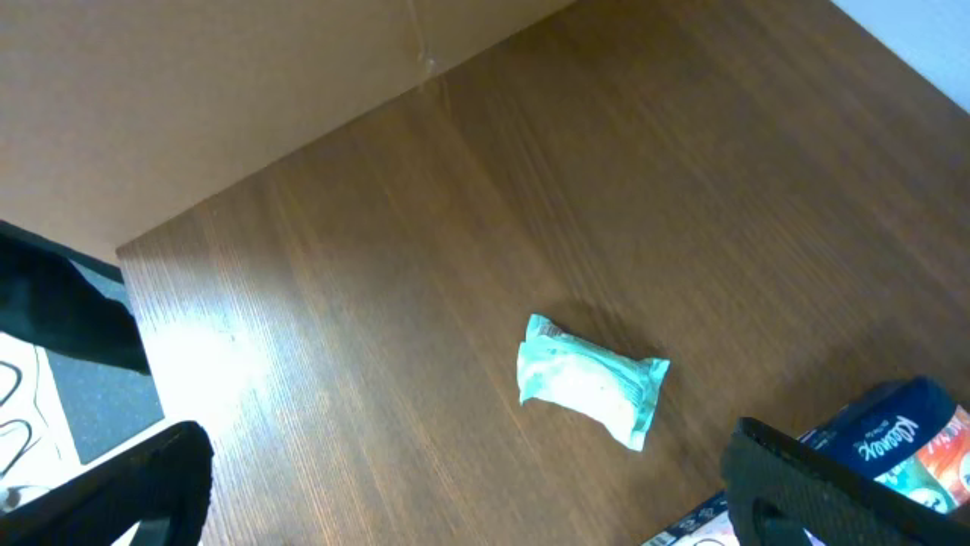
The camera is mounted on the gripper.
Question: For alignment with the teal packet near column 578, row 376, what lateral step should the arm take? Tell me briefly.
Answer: Roughly 7.3cm to the right for the teal packet near column 578, row 376.

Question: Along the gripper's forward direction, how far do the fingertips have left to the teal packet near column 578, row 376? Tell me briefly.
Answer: 24.4cm in the pointing direction.

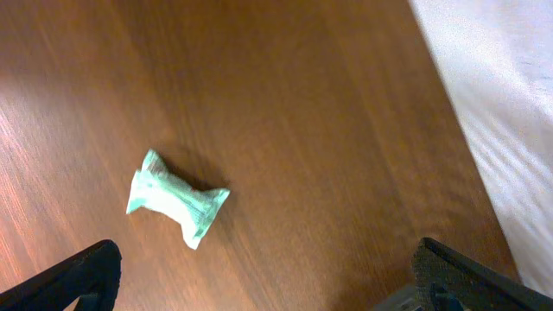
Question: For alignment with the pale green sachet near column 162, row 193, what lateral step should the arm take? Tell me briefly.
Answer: Roughly 14.1cm to the left for the pale green sachet near column 162, row 193.

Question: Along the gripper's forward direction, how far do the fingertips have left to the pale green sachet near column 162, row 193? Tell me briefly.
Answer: 21.6cm in the pointing direction.

